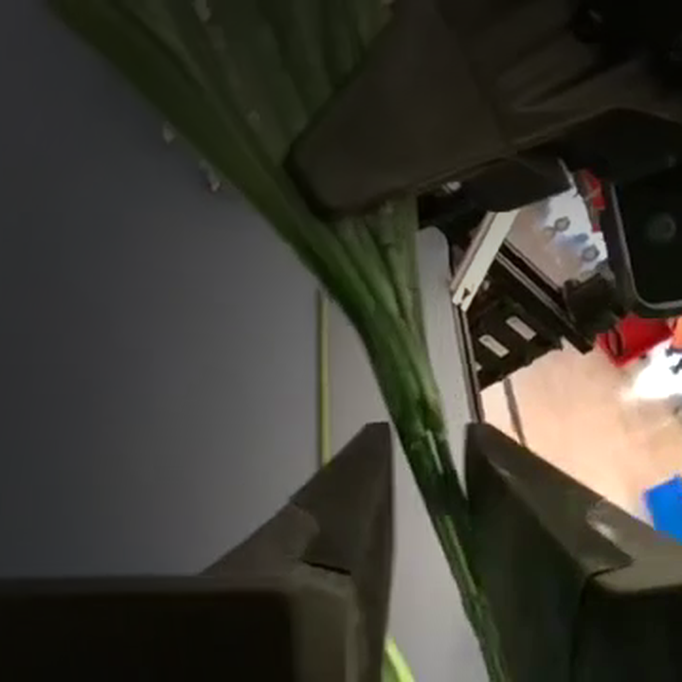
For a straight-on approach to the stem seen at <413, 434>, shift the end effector 0.3 centimetres left and 0.7 centimetres up.
